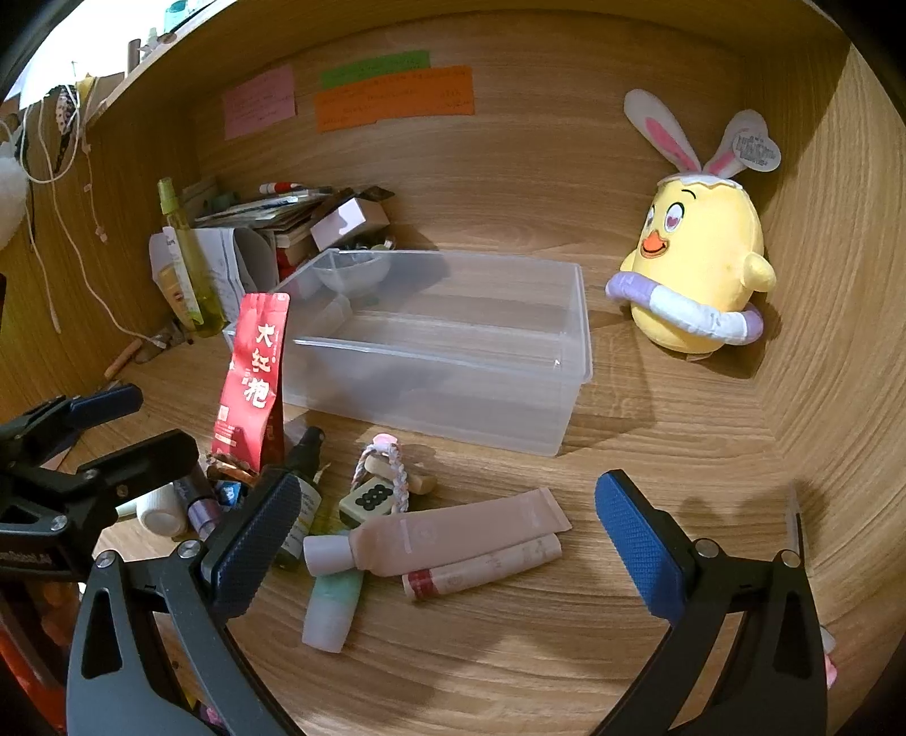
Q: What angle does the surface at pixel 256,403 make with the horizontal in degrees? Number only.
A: 39
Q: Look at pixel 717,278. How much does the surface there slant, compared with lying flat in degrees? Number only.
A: 69
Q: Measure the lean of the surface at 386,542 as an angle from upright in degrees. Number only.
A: 53
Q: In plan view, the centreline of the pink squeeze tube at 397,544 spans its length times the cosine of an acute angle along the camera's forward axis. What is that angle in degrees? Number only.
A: 76
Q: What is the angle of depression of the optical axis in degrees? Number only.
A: 38
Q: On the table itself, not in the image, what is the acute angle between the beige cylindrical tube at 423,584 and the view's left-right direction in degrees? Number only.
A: 16
